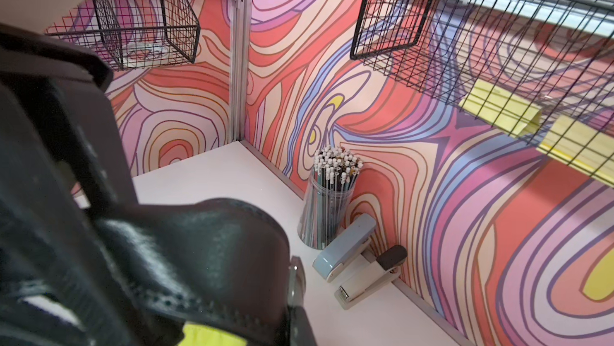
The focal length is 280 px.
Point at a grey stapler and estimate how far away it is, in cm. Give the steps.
Pixel: (351, 243)
Endpoints: (319, 273), (374, 219)
Apparent size = sqrt((374 - 319)^2 + (273 - 219)^2) = 77 px
Real size ≈ 15.1 cm
Distance = focal length * real size / apparent size = 280 * 15.1 / 77 = 54.9 cm
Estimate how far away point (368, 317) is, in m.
0.485
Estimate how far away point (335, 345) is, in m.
0.442
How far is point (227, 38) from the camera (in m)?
0.702
